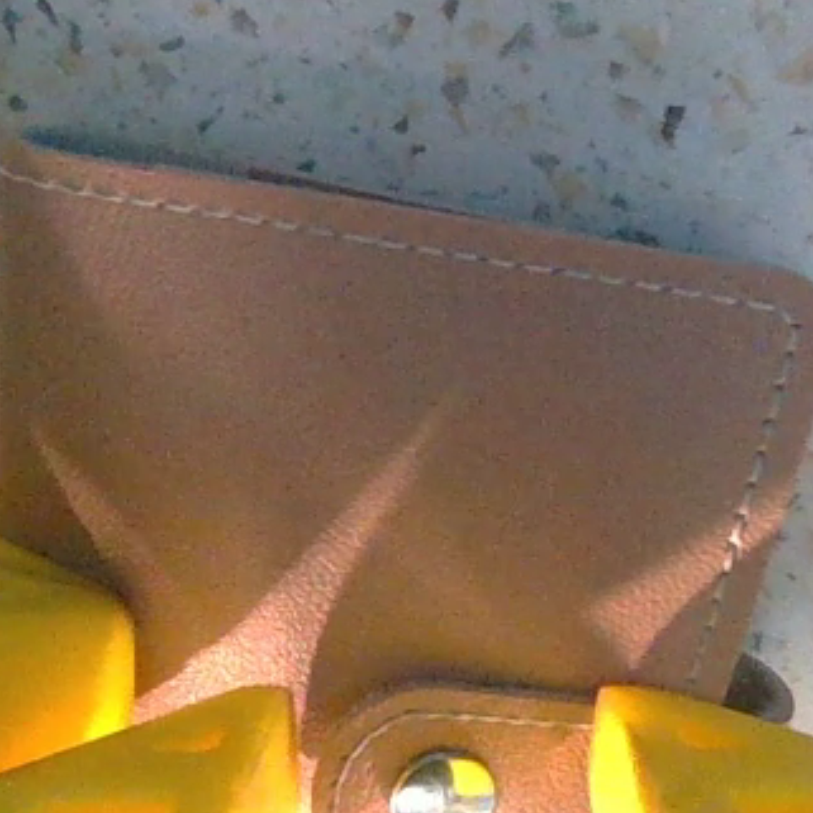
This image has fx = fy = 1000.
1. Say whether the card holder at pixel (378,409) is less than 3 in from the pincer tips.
Yes.
